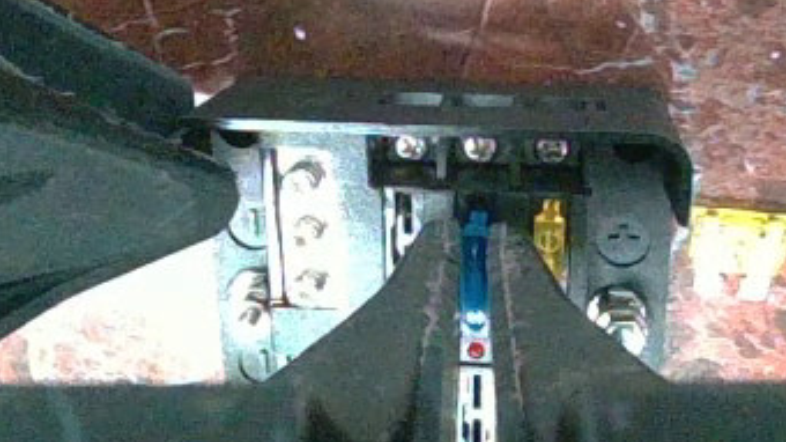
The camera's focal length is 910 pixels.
Input: Report the depth value at the yellow fuse near (733, 241).
Output: about 0.176 meters
Input: Looking at the image, does the yellow fuse near (733, 241) sit to the right of the end effector?
Output: yep
